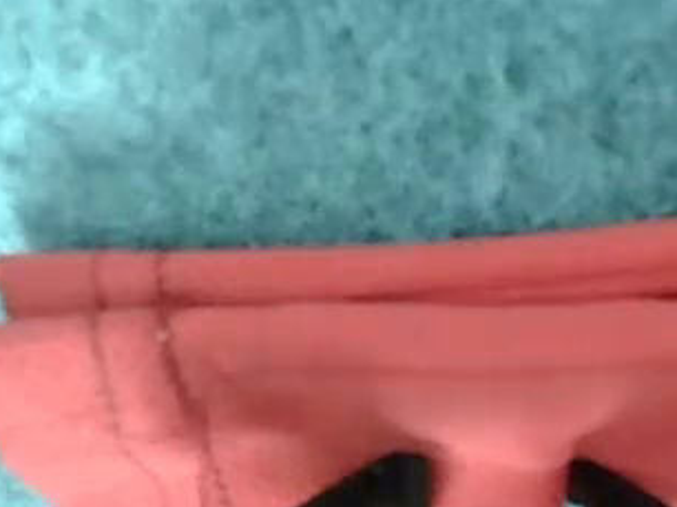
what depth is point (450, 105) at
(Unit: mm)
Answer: Around 110 millimeters
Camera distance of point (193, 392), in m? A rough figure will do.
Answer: Around 0.12 meters
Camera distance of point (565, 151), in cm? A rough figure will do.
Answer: Around 11 centimeters
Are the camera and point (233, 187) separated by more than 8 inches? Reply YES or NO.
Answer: NO
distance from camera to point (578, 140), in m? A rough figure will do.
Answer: Around 0.11 meters
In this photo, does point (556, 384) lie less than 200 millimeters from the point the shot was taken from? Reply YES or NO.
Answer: YES
